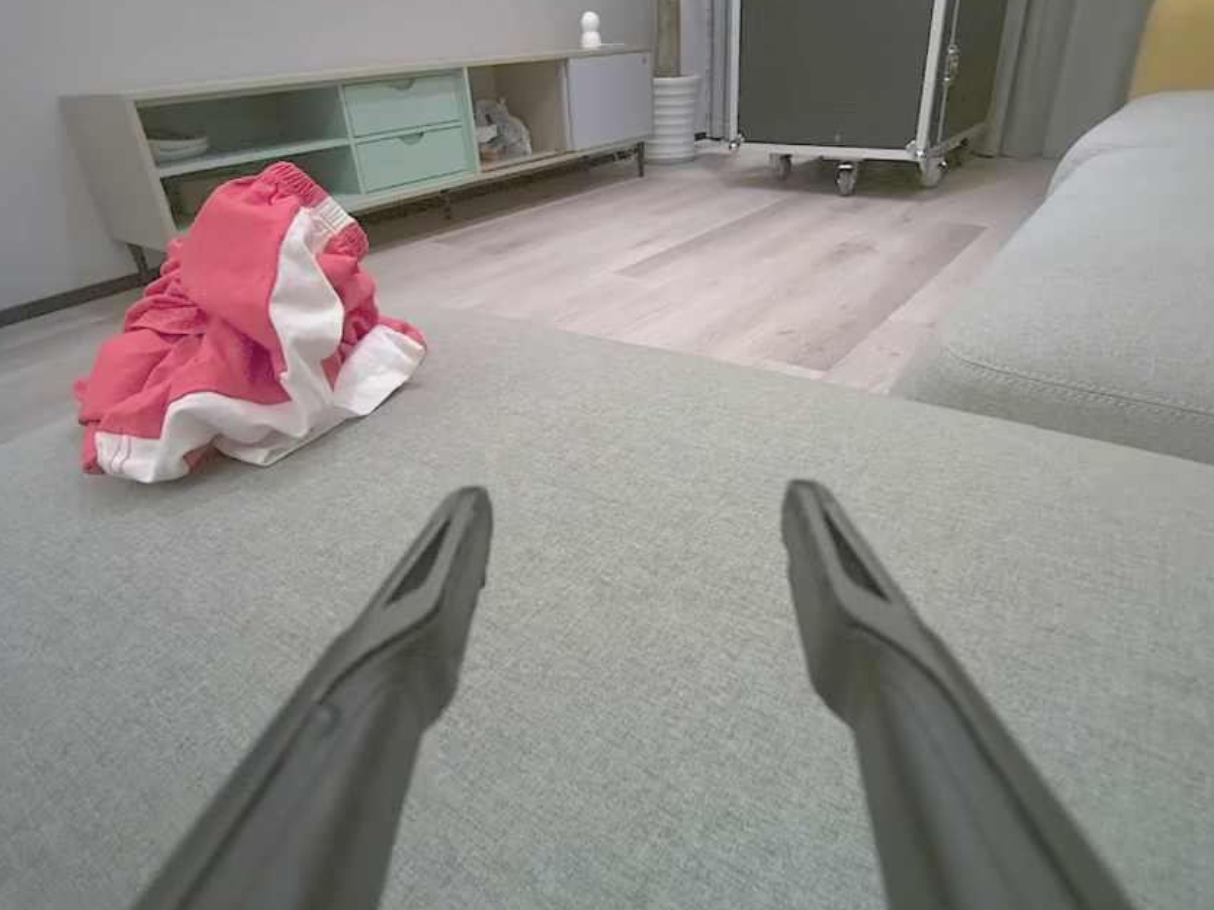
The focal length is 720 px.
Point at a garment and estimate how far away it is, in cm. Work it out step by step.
Location: (240, 347)
Edges: (79, 420), (364, 261)
Size in pixels = √((364 − 79)² + (420 − 261)²) = 326 px
True size ≈ 16.8 cm
Depth = focal length × true size / size in pixels = 720 × 16.8 / 326 = 37.1 cm
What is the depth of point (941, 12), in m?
2.123
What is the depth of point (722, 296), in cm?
169.3
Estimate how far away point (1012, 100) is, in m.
3.017
